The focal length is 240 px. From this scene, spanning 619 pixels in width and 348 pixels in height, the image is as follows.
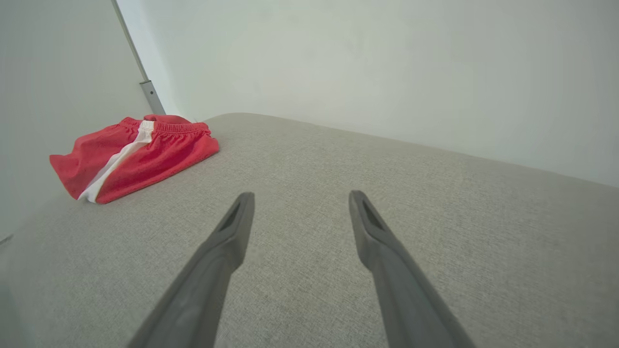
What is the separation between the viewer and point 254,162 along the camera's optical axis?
34.9cm

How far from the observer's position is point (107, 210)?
31.7 centimetres

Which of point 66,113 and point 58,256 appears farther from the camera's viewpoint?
point 66,113

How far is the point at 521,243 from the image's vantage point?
0.20 m

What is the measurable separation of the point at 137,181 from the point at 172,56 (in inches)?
30.02

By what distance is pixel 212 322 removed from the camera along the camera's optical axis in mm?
67

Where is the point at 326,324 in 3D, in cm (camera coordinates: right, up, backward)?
(1.2, -9.4, -16.9)

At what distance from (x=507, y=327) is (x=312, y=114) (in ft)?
1.97

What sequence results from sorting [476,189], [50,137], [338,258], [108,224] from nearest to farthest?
[338,258], [476,189], [108,224], [50,137]

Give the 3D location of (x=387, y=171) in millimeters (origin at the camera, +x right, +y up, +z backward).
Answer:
(98, 26, -303)

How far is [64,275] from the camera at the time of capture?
0.822 feet

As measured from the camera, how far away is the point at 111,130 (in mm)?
344

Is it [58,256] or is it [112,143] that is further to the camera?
[112,143]

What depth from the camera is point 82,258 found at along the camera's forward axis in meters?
0.26

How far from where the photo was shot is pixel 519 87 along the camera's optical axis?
1.263 feet

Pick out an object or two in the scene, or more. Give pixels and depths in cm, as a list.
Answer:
- garment (140, 154): 33.3 cm

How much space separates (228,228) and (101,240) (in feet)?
0.95

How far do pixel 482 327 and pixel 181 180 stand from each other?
36.5 centimetres
